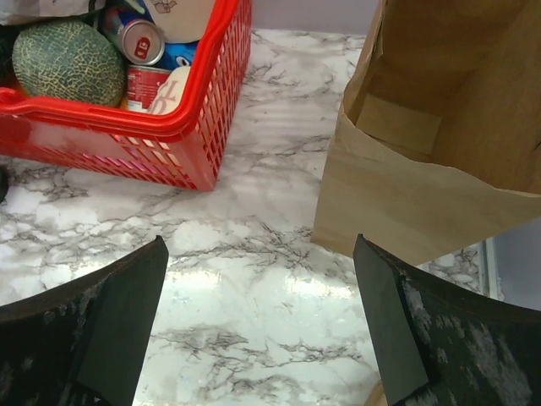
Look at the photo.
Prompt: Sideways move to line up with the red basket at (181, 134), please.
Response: left: 6.4 cm

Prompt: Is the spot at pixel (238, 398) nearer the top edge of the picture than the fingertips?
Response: no

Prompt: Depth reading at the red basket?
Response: 25.6 cm

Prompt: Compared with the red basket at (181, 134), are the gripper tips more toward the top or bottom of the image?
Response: bottom

